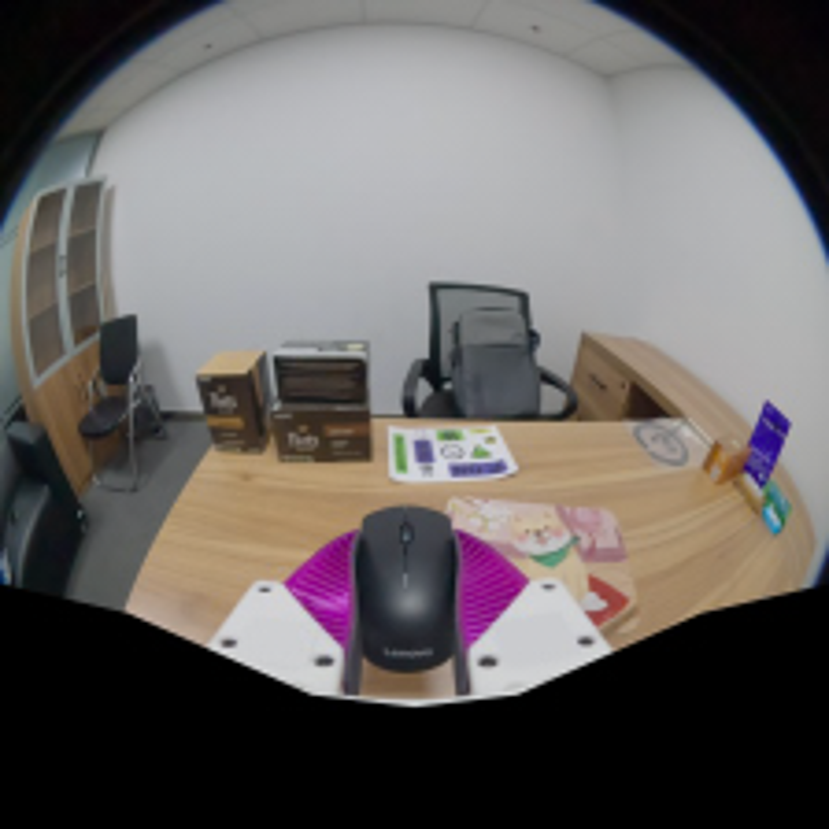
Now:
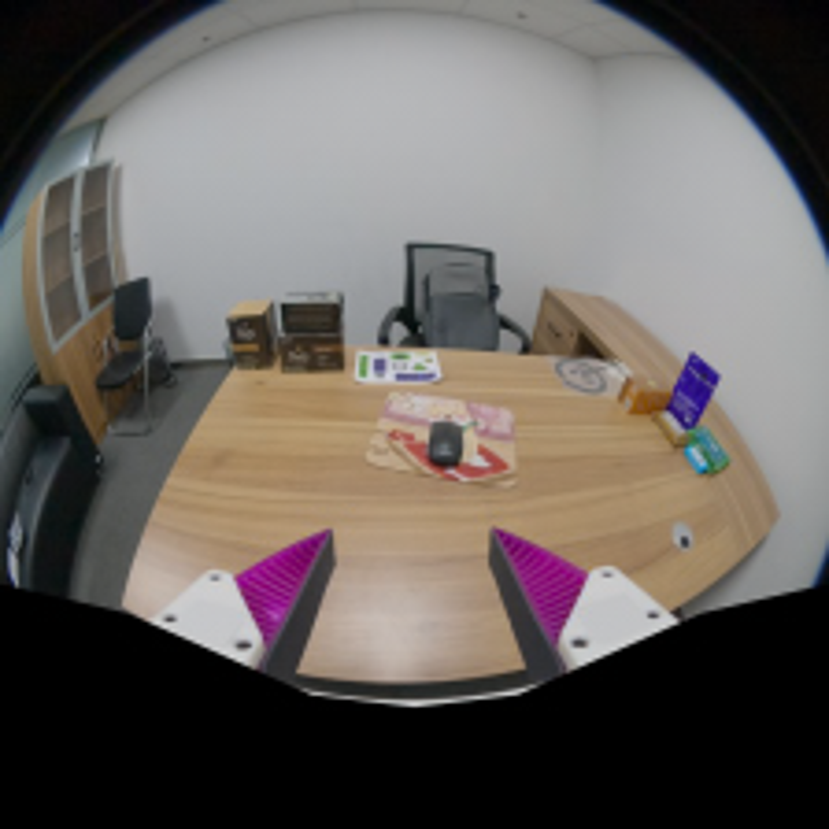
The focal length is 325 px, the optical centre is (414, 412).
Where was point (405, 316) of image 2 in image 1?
[429, 370]
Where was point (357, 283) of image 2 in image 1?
[368, 331]
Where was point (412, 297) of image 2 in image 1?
[438, 348]
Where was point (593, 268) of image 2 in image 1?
[624, 308]
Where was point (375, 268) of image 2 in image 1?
[389, 314]
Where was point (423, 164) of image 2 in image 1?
[443, 193]
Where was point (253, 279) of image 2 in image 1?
[250, 324]
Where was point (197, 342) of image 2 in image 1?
[190, 392]
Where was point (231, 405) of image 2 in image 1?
[204, 512]
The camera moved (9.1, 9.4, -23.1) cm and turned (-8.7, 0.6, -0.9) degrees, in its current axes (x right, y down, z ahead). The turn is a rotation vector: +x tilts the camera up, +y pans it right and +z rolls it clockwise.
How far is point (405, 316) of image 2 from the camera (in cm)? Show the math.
Same point in image 1: (429, 370)
Lens distortion: small
With the camera's turn undone = (429, 370) rotated by (8.7, -0.6, 0.9) degrees = (427, 319)
Disparity in x = 427 − 405 = 22 px
Pixels from centre = 427 − 414 = 13 px
Depth = (focal length × move right − pixels from centre × move ahead) / disparity = (325 × 9.1 − 13 × (-23.1)) / 22 = (2957.5 − (-300.3)) / 22 = 3257.8 / 22 = 148.1 cm
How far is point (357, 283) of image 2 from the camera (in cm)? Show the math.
Same point in image 1: (368, 331)
Lens distortion: too large to triangulate
Estimated depth ≈ 174.1 cm
